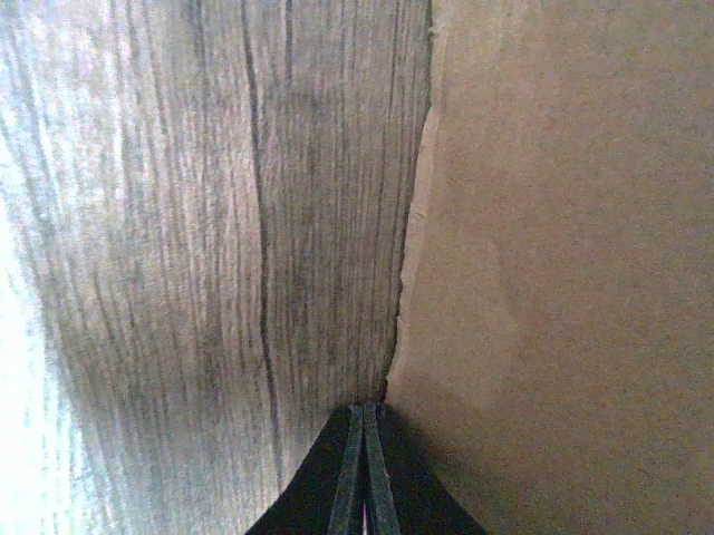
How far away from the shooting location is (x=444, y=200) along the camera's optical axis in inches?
2.94

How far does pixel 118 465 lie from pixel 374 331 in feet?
0.174

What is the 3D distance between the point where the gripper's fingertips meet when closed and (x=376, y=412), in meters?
0.012

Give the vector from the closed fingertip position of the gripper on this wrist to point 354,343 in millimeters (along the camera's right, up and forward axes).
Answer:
(-2, 20, -5)

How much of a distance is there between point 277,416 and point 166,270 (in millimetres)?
38

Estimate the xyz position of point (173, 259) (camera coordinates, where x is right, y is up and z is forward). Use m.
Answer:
(-0.030, 0.002, 0.070)

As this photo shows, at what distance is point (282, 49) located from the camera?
0.217 ft

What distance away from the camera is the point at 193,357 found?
0.077 m

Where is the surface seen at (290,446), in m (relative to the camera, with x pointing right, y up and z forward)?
(-0.015, -0.037, 0.093)

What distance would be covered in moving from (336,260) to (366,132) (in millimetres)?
24

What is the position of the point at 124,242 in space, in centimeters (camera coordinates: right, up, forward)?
(-3.6, 0.4, 6.6)

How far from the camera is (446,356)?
0.251 ft

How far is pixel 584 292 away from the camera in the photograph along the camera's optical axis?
5.7 centimetres

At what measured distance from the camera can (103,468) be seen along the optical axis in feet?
0.252

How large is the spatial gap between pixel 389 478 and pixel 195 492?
0.048 m

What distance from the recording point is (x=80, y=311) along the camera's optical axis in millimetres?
67

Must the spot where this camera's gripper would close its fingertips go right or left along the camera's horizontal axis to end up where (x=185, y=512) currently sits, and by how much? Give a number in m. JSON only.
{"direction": "left", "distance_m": 0.036}

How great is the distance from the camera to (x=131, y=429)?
7.6 cm

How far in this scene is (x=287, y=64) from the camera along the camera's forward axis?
0.067 m
